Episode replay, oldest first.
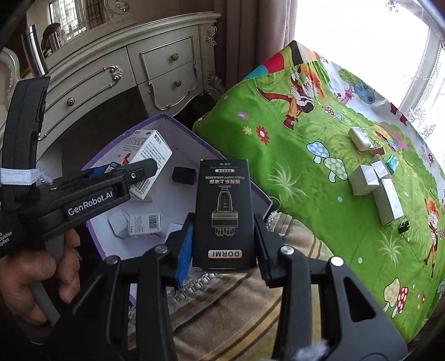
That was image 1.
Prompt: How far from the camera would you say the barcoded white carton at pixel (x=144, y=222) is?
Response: roughly 0.284 m

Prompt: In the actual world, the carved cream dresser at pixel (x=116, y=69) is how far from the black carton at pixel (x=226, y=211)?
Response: roughly 0.542 m

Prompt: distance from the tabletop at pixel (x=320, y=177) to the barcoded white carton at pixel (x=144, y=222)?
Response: roughly 0.325 m

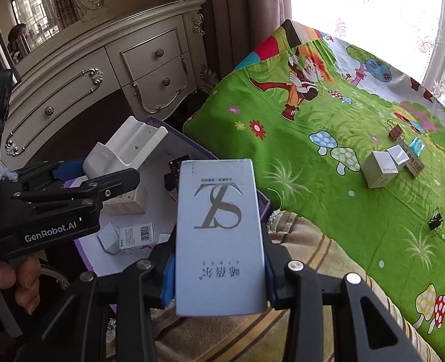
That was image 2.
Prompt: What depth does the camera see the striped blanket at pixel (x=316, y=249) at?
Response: roughly 0.161 m

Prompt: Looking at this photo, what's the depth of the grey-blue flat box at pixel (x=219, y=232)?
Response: roughly 0.092 m

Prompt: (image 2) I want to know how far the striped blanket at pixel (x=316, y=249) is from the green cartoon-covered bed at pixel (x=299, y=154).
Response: roughly 0.165 m

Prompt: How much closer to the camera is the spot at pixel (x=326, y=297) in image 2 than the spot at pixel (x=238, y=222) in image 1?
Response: 0.036 m

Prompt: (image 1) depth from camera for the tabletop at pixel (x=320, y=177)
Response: roughly 0.258 m

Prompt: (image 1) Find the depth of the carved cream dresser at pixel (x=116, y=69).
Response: roughly 0.371 m

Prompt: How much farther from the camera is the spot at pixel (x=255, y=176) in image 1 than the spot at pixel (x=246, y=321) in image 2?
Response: 0.148 m

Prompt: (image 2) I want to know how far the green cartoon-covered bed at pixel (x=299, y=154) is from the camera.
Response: roughly 0.286 m

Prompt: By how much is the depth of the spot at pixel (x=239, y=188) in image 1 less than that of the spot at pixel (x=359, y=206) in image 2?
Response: 0.118 m

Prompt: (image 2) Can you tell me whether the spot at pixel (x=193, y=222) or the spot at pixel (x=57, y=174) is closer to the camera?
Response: the spot at pixel (x=193, y=222)

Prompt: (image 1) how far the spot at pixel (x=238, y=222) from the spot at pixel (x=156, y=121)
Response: roughly 0.328 m

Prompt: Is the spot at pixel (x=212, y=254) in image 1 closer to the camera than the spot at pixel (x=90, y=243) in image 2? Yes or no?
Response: yes

